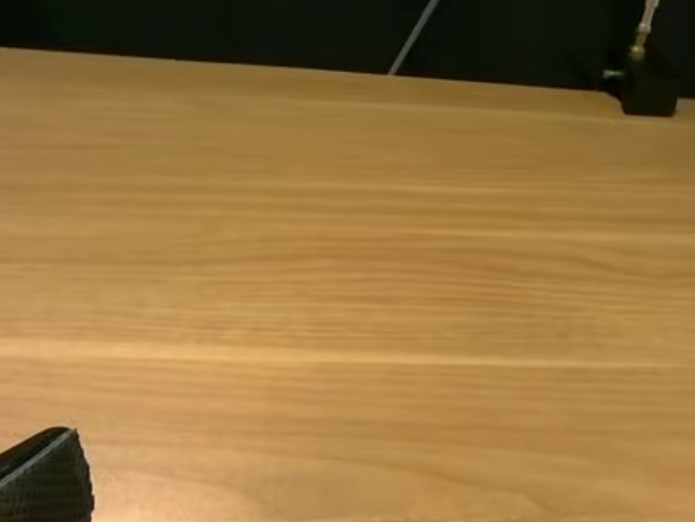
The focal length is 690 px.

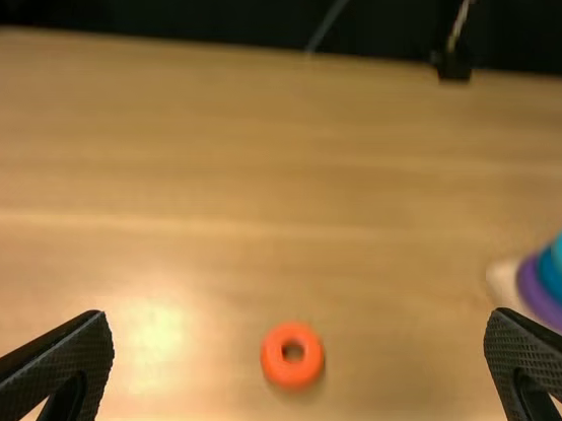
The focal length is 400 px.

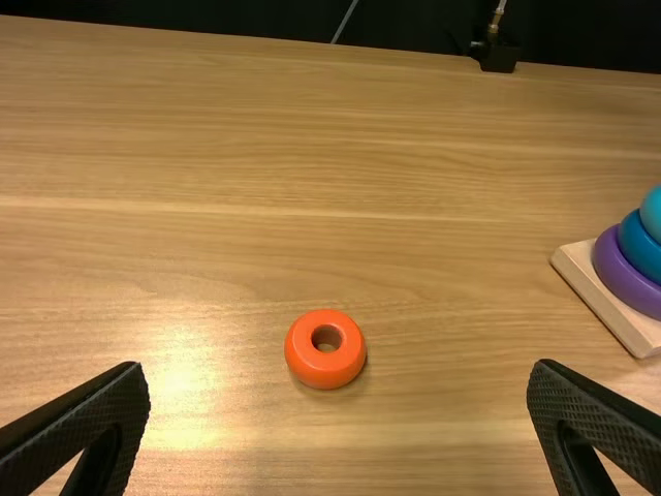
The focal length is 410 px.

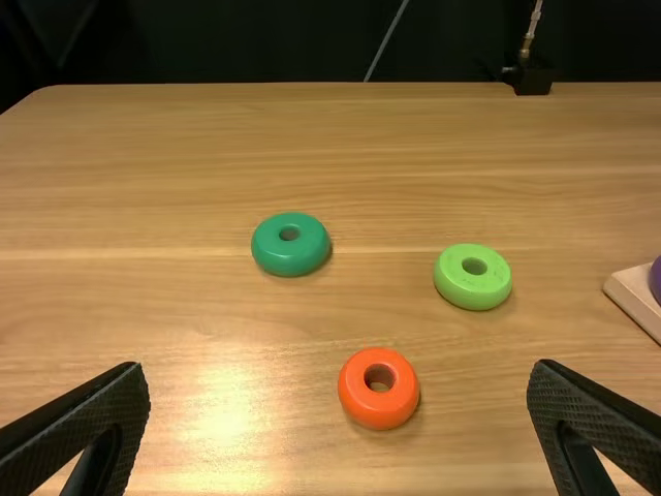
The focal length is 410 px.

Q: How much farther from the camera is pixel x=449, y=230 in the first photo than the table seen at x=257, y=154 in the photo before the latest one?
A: 2.2 in.
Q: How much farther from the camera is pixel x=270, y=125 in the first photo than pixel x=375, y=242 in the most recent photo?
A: 7.2 in.
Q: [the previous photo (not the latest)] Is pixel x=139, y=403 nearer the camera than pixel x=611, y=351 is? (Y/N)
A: Y.
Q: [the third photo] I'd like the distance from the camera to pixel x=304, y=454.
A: About 7.4 in.
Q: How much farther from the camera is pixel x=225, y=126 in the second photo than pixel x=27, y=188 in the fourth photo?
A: 3.4 in.
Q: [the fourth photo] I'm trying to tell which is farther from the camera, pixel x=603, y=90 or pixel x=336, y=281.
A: Pixel x=603, y=90.
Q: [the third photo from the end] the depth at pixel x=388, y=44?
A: About 25.2 in.
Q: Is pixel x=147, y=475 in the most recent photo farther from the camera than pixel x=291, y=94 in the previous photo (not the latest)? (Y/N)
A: N.
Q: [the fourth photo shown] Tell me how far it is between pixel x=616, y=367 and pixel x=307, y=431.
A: About 7.3 in.
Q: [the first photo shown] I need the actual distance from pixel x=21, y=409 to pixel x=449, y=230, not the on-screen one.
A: About 9.4 in.
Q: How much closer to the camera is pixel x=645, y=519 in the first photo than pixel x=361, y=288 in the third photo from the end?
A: 3.0 in.
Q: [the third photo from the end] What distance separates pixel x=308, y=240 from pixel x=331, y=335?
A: About 3.5 in.
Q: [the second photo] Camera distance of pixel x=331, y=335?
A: About 11.9 in.
